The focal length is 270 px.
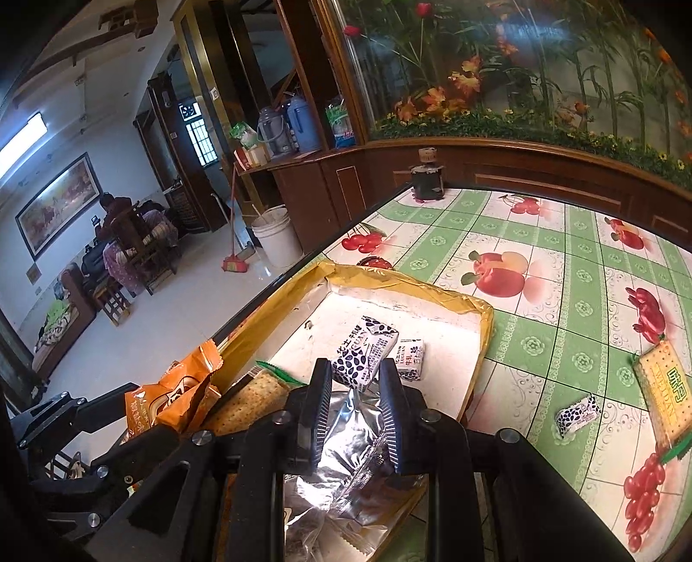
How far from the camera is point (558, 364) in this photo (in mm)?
167

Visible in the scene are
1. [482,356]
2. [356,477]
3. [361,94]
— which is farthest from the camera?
[361,94]

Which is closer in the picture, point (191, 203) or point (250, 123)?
point (250, 123)

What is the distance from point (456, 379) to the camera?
0.19m

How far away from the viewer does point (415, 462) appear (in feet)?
0.21

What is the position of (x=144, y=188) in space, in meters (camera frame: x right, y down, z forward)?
(-3.591, -1.877, 3.232)

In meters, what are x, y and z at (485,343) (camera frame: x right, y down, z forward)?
(0.092, 0.031, 0.168)

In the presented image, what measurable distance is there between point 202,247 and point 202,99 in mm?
1902

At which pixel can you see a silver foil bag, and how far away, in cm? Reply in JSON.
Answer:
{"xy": [346, 453], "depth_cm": 13.1}

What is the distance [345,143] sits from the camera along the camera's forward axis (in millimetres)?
1226

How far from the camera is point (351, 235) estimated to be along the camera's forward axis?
386 mm

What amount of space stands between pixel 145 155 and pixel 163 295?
304.3 cm

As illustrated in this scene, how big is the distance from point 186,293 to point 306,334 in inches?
92.77

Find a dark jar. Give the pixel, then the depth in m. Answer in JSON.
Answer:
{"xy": [427, 174], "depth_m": 0.416}

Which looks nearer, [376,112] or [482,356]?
[482,356]

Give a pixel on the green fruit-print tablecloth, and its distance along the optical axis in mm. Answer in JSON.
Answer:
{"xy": [562, 276], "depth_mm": 232}

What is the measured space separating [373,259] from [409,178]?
102.0 centimetres

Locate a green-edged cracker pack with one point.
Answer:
[661,389]

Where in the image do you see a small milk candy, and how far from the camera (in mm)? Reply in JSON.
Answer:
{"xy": [409, 361], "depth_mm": 197}

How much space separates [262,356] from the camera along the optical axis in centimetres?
24.5

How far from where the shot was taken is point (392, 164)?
3.820 feet

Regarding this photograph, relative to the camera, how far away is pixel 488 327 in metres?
0.17
